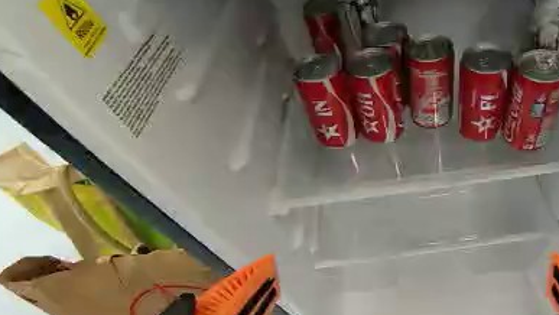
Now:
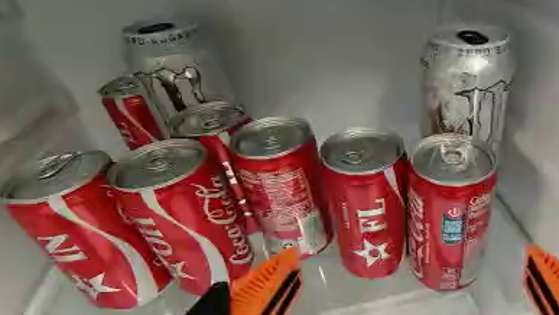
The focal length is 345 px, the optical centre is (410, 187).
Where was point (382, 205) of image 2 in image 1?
[495, 93]
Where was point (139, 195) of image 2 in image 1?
[367, 80]
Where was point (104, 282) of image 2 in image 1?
[336, 130]
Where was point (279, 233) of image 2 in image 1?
[425, 109]
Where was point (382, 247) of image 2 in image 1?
[489, 121]
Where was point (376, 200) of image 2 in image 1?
[493, 90]
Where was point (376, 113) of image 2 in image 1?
[477, 26]
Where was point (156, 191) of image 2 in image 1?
[376, 78]
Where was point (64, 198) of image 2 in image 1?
[330, 80]
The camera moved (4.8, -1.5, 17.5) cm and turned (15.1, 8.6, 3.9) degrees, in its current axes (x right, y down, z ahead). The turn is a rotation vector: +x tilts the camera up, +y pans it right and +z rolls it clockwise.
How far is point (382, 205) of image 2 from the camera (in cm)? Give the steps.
Match in image 1: (495, 93)
Lens distortion: small
Without the rotation = (495, 93) rotated by (-15.1, -8.6, -3.9) degrees = (436, 184)
Parallax in x = 436 − 382 = 54 px
Pixels from centre = 436 − 410 = 26 px
Depth = (focal length × move right − pixels from centre × move ahead) / parallax = (345 × 4.8 − 26 × 17.5) / 54 = (1656 − 455) / 54 = 1201 / 54 = 22.2 cm
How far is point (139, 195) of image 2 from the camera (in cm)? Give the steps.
Match in image 1: (367, 80)
Lens distortion: small
Without the rotation = (367, 80) rotated by (-15.1, -8.6, -3.9) degrees = (312, 177)
Parallax in x = 312 − 139 = 173 px
Pixels from centre = 312 − 410 = -98 px
Depth = (focal length × move right − pixels from centre × move ahead) / parallax = (345 × 4.8 − (-98) × 17.5) / 173 = (1656 − (-1715)) / 173 = 3371 / 173 = 19.5 cm
